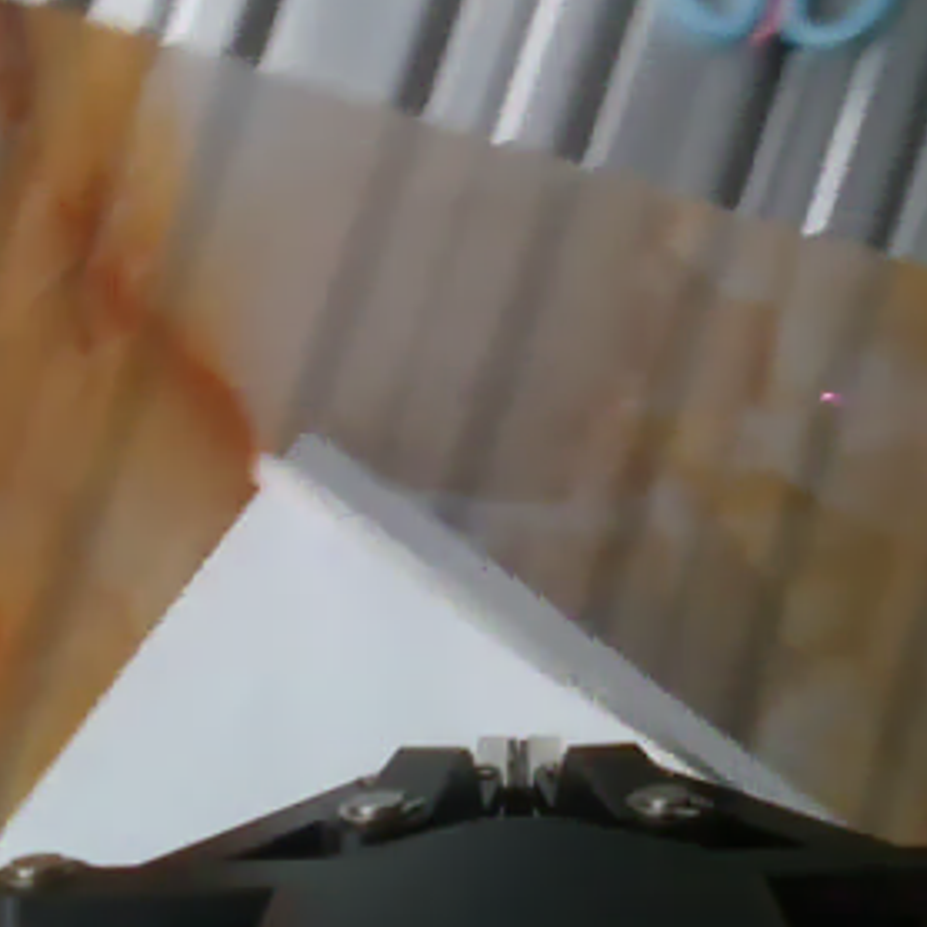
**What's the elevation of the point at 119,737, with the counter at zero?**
Its height is 0.0cm.

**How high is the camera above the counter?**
The camera is at 35.4cm.

